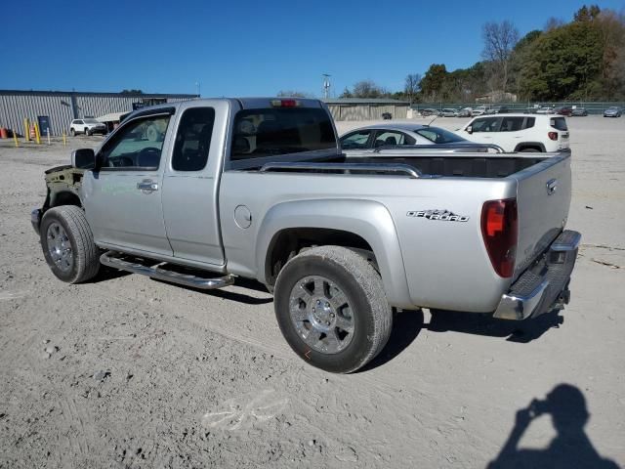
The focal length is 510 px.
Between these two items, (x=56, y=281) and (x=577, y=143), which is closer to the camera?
(x=56, y=281)

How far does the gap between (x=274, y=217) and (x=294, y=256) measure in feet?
1.37

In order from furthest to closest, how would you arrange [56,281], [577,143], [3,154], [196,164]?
[3,154] > [577,143] > [56,281] > [196,164]

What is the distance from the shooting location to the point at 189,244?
4.29 meters

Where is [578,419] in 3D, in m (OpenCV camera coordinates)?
(1.56, 1.08, 3.00)

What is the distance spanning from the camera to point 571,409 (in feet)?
10.2

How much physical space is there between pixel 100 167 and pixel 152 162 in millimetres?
771

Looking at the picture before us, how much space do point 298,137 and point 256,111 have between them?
1.96 ft

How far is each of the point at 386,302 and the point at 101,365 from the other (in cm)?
217

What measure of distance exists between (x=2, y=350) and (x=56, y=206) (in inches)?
85.7

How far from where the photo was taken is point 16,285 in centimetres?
553

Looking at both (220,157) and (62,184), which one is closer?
(220,157)

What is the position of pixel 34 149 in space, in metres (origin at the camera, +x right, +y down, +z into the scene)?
(-17.00, -5.23, 31.33)

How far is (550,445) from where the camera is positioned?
2.79 metres

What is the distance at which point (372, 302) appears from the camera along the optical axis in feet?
10.6

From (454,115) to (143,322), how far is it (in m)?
61.3

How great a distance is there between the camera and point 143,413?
3188 millimetres

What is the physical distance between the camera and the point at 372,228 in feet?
10.3

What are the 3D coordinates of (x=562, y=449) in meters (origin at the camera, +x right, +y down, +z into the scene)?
(1.34, 1.16, 2.76)

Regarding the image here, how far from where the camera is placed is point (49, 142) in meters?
37.0

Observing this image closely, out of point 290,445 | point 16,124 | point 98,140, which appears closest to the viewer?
point 290,445

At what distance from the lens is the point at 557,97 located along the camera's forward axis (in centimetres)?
7806

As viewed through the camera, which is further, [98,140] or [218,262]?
[98,140]
